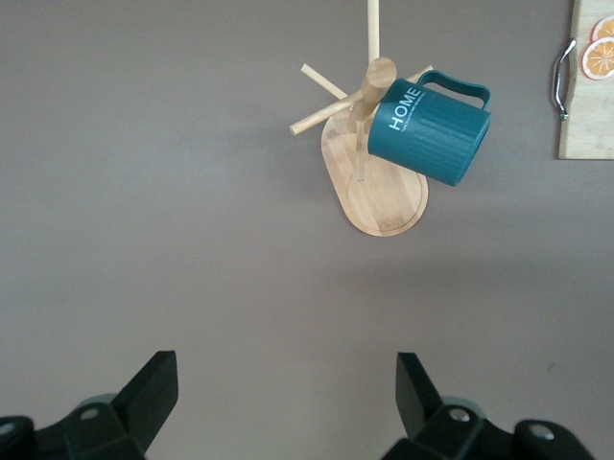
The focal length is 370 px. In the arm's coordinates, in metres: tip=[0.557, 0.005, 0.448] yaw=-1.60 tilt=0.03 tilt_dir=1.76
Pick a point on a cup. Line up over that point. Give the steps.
Cup: at (428, 131)
Spot straight below the gripper: (313, 245)
Gap right in the image ≈ 0.116 m
Gap up in the image ≈ 0.137 m
Image right, in the arm's axes = (cos(yaw), sin(yaw)) = (cos(-1.60), sin(-1.60)) = (-0.029, -1.000)
Image up, in the arm's axes = (-sin(yaw), cos(yaw)) = (1.000, -0.029)
Move = gap right * image right + gap up * image up = 0.116 * (-0.029, -1.000) + 0.137 * (1.000, -0.029) = (0.134, -0.120) m
Goal = tip + move = (0.557, 0.005) + (0.134, -0.120) = (0.691, -0.115) m
Distance to move = sqrt(0.134^2 + (-0.120)^2) = 0.180 m
Lined up before the move (within 0.02 m)? 0.180 >= 0.02, so no
